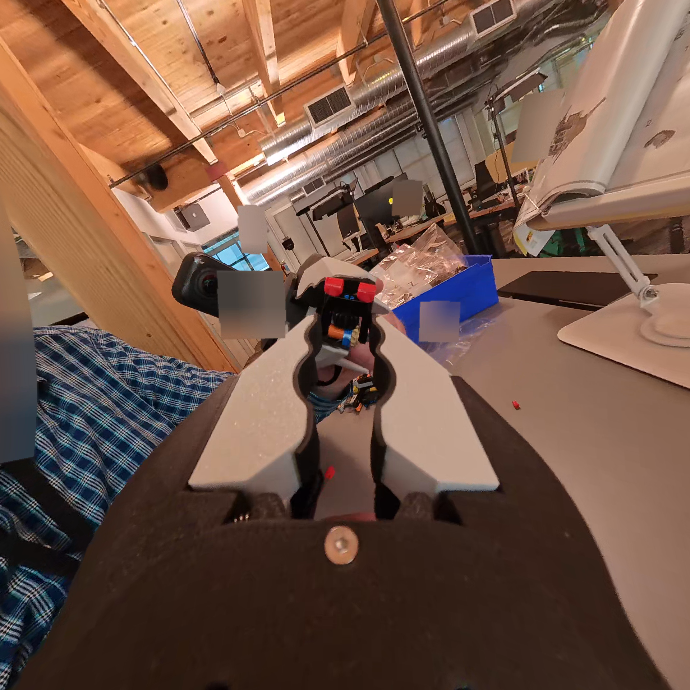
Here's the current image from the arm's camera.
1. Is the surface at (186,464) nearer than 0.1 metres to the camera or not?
Yep.
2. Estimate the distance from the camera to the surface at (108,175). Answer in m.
3.73 metres.
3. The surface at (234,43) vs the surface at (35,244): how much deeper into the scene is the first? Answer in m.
2.58 metres.
